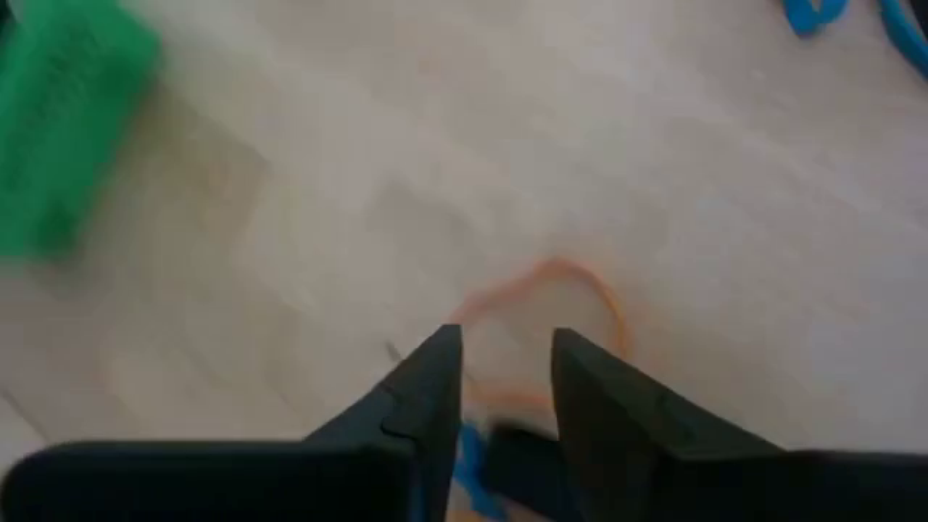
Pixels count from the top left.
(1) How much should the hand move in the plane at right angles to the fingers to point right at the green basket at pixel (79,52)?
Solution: Left by 17.1 centimeters, up by 7.0 centimeters.
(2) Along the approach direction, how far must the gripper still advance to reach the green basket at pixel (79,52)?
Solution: 11.4 centimeters.
